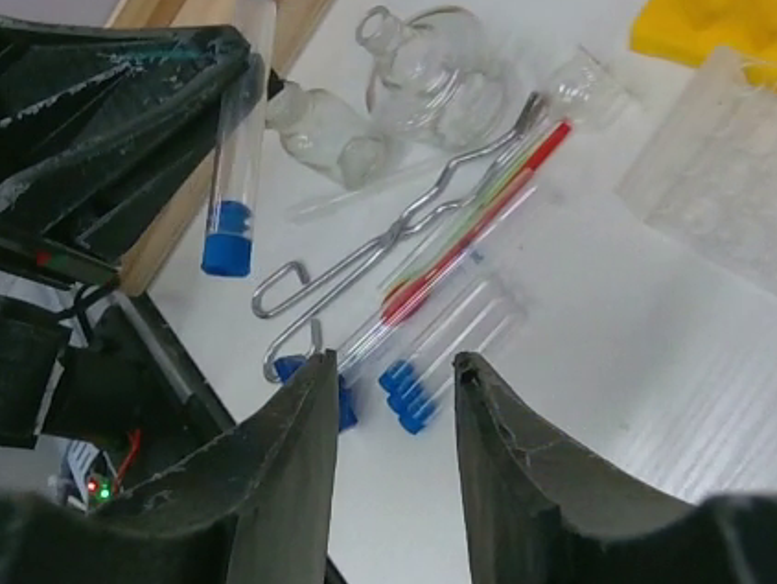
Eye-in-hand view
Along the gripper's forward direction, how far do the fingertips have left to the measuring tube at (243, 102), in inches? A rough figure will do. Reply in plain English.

The forward offset of the measuring tube at (243, 102) from the gripper's fingertips along the tool axis is 3 inches.

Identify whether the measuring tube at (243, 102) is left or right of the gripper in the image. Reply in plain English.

To bring the tool in line with the measuring tube at (243, 102), nudge it left.

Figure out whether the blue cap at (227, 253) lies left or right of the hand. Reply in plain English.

Relative to my fingers, the blue cap at (227, 253) is on my left.

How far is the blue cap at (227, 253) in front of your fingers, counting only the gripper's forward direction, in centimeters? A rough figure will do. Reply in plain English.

Only counting the approach direction, the blue cap at (227, 253) is forward of the fingertip plane by 4 centimeters.

